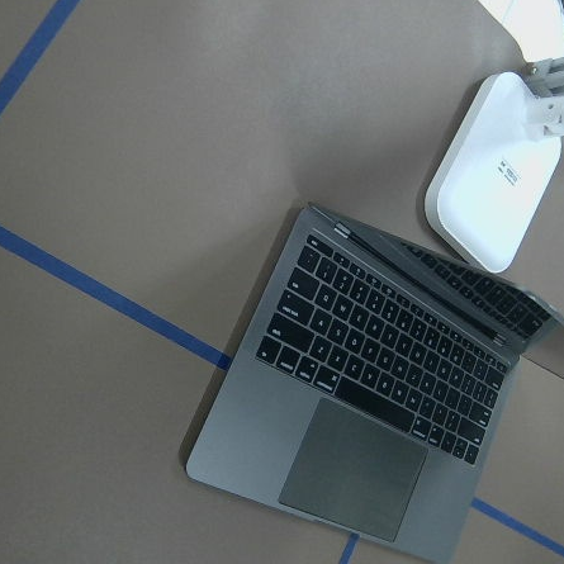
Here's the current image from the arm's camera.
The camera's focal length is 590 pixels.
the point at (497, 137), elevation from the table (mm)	19
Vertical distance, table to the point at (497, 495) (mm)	0
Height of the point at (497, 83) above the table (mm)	17
